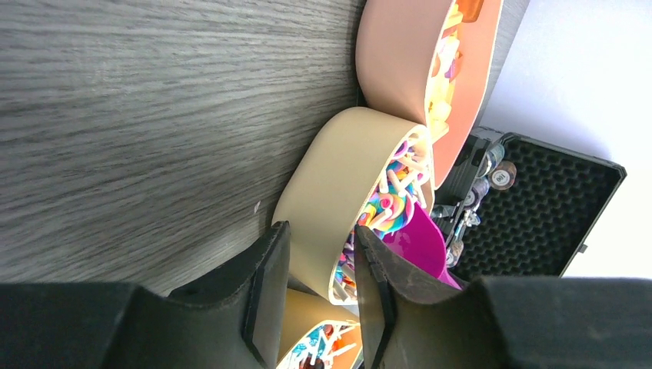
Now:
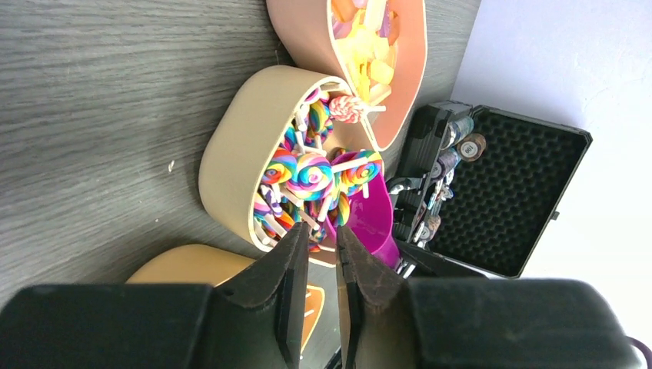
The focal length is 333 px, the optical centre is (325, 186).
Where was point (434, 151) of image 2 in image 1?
[469, 180]
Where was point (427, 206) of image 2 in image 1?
[454, 232]
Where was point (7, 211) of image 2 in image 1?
[119, 263]
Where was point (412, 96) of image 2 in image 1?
[466, 132]
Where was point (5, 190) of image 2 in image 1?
[122, 242]
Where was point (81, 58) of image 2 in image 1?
[205, 106]
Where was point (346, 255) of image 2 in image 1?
on the gripper
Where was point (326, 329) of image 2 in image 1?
hidden
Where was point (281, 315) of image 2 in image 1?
on the gripper
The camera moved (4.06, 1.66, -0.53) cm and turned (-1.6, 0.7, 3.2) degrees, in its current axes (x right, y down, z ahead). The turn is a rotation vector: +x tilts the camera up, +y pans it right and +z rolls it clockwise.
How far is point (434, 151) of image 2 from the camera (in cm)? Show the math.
Match in image 1: (469, 180)
Lens distortion: small
Corrected for the turn = (469, 180) rotated by (1.6, -0.7, -3.2) degrees = (464, 163)
Shift in x = 464 - 434 = 30 px
Pixels from centre = 464 - 325 = 139 px
Depth = (focal length × move right - pixels from centre × move ahead) / shift = (333 × 4.06 - 139 × (-0.53)) / 30 = (1351.98 - (-73.67)) / 30 = 1425.65 / 30 = 47.5 cm
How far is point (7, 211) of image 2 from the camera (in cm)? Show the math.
Match in image 1: (119, 263)
Lens distortion: small
Corrected for the turn = (119, 263) rotated by (1.6, -0.7, -3.2) degrees = (119, 265)
Shift in x = 119 - 7 = 112 px
Pixels from centre = 119 - 325 = -206 px
Depth = (focal length × move right - pixels from centre × move ahead) / shift = (333 × 4.06 - (-206) × (-0.53)) / 112 = (1351.98 - 109.18) / 112 = 1242.8 / 112 = 11.1 cm
